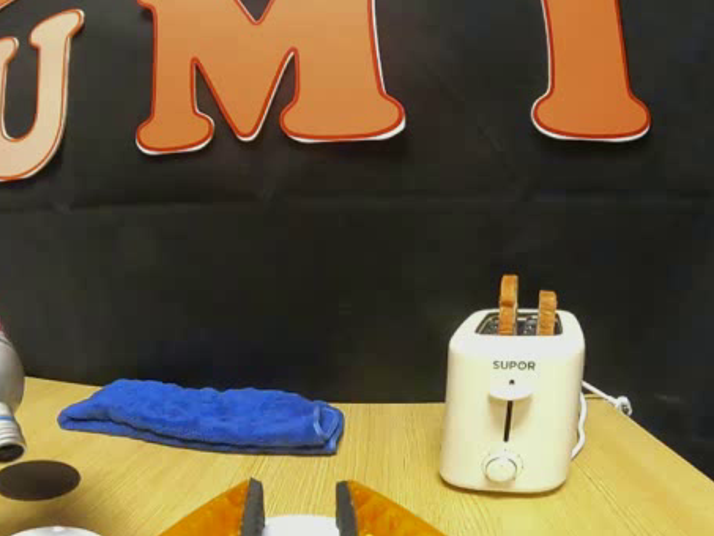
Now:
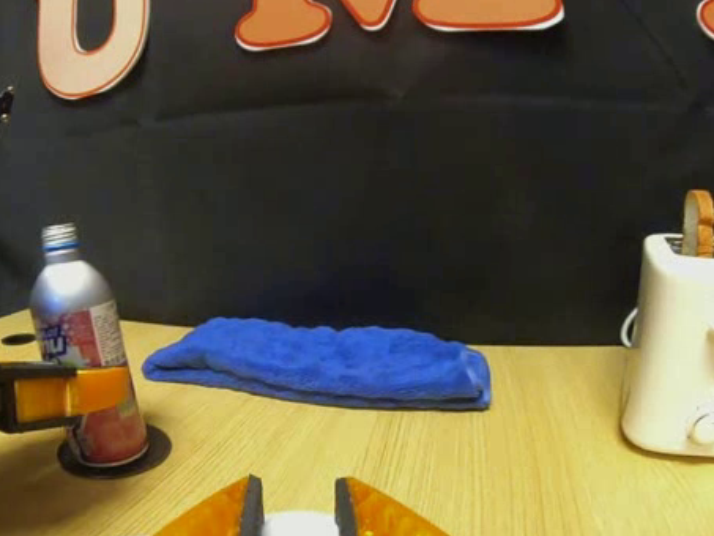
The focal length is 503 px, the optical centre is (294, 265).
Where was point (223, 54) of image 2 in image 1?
[126, 152]
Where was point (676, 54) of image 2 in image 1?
[508, 150]
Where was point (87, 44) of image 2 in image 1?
[13, 132]
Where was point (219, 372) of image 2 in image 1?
[119, 424]
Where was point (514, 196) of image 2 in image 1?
[360, 279]
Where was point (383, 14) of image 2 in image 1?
[255, 126]
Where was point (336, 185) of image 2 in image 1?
[214, 270]
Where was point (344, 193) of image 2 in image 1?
[221, 276]
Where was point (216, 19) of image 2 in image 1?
[122, 120]
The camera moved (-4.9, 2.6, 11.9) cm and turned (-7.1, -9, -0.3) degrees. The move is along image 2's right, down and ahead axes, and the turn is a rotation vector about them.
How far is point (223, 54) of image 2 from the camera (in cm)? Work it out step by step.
In image 1: (126, 152)
Lens distortion: too large to triangulate
Depth by eye ≈ 58.7 cm
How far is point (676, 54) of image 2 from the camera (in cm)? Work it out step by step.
In image 1: (508, 150)
Lens distortion: too large to triangulate
Depth by eye ≈ 34.6 cm
